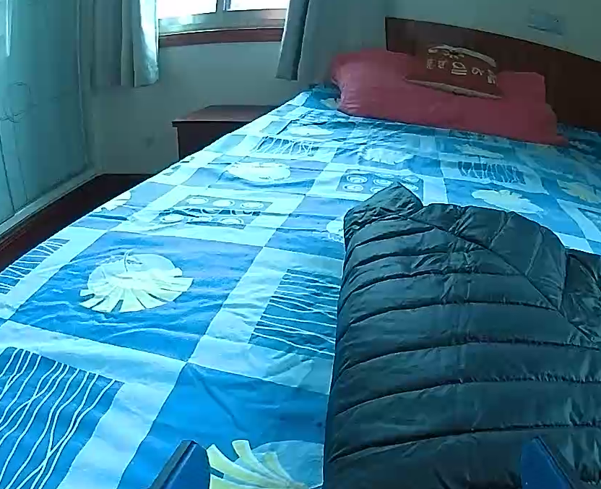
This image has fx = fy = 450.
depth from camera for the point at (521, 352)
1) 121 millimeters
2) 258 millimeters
2
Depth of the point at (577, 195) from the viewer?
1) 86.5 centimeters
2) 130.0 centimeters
1
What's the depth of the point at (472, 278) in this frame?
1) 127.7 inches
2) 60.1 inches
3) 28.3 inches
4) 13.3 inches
4
